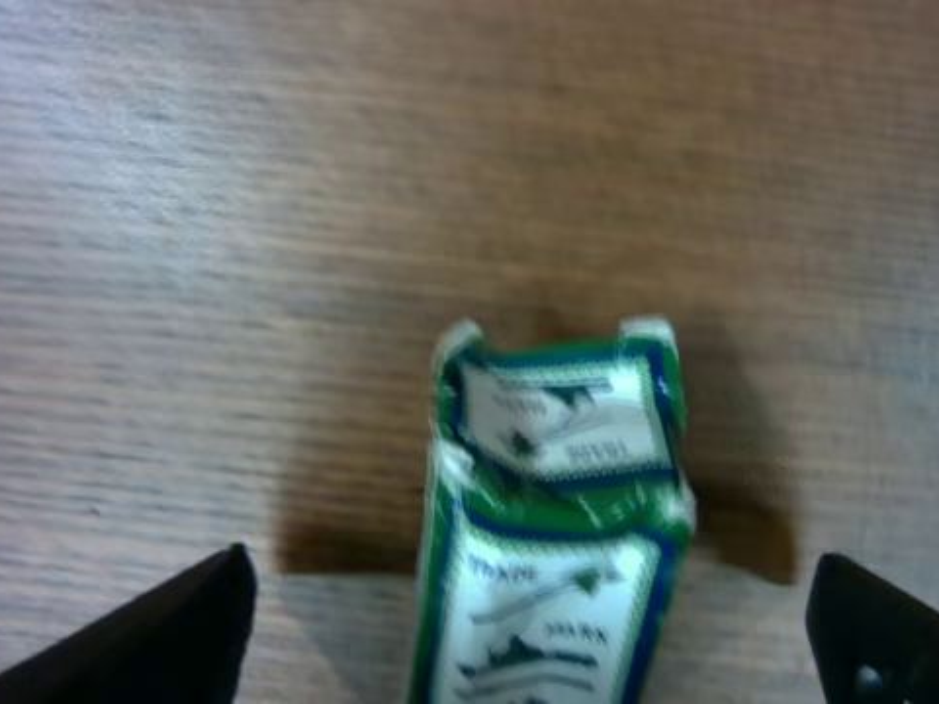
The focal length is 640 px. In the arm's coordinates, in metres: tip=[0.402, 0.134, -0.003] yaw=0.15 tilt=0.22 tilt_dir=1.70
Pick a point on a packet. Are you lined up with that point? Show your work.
Packet: at (558, 491)
Spot straight below the gripper: (530, 582)
Error right in the image ≈ 0.004 m
Error up in the image ≈ 0.021 m
Image right, in the arm's axes = (cos(yaw), sin(yaw)) = (cos(0.15), sin(0.15)) = (0.989, 0.149)
Image up, in the arm's axes = (-sin(yaw), cos(yaw)) = (-0.149, 0.989)
Move = error right · image right + error up · image up = 0.004 · (0.989, 0.149) + 0.021 · (-0.149, 0.989) = (0.001, 0.021) m
Goal = tip + move = (0.402, 0.134) + (0.001, 0.021) = (0.403, 0.155) m
Distance to move = √(0.001² + 0.021²) = 0.021 m
Lined up (within 0.02 m)? 0.021 ≥ 0.02, so no
